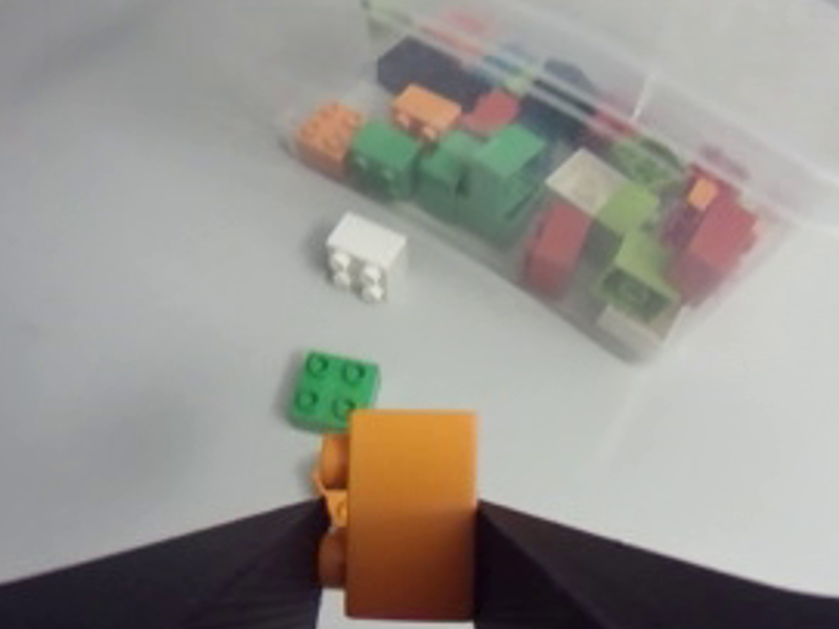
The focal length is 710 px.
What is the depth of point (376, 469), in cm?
9.9
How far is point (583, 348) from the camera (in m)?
0.32
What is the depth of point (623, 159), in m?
0.21
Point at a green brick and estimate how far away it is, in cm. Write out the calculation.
Pixel: (342, 379)
Opposite edges: (298, 385), (373, 404)
Size in the image = sqrt((373 - 298)^2 + (404 - 385)^2) = 77 px
Real size: about 3.3 cm
Depth = focal length * real size / size in the image = 710 * 3.3 / 77 = 30.4 cm
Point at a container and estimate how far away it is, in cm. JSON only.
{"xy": [630, 113], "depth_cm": 17.2}
